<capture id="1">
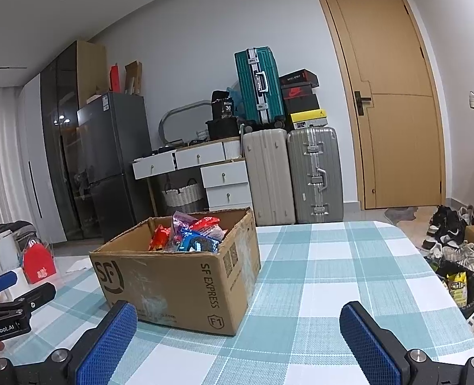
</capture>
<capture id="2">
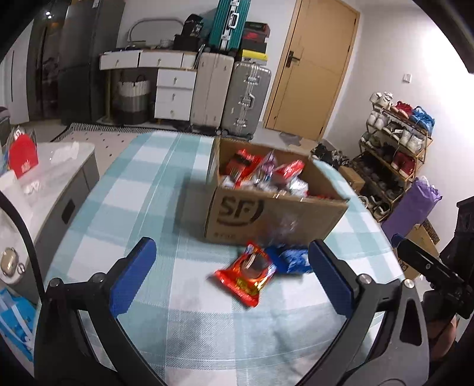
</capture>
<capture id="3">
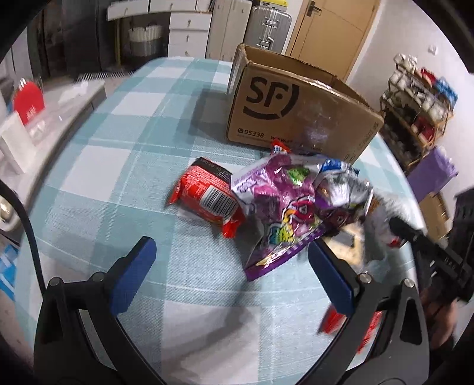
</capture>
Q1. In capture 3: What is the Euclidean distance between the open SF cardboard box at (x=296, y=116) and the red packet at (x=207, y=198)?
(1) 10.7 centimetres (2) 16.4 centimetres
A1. 2

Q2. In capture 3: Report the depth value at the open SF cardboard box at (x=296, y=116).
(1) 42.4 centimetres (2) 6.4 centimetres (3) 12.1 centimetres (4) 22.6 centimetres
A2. 4

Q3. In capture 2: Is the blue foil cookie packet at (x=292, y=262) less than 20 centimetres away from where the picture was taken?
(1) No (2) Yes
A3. 1

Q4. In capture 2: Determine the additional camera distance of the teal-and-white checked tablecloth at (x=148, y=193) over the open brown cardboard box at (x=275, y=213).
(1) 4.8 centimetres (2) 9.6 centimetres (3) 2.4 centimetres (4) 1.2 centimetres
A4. 2

